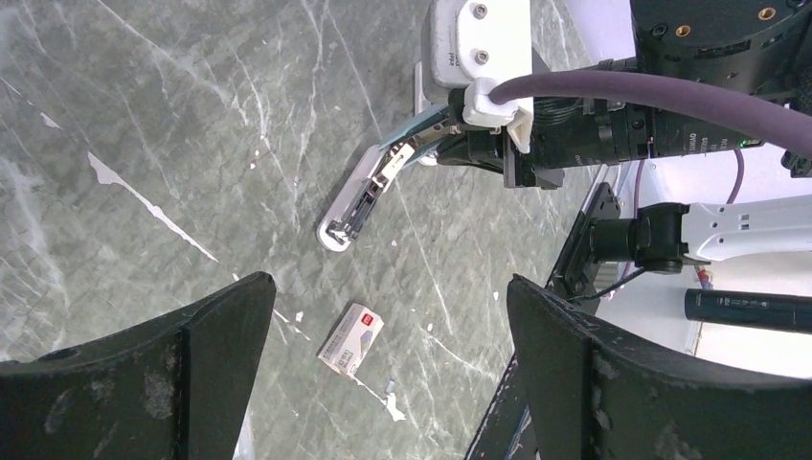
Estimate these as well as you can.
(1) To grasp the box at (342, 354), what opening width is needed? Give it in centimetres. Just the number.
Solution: 3.2
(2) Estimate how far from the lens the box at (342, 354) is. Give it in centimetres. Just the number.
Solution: 33.1
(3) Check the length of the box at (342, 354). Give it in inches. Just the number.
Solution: 2.1
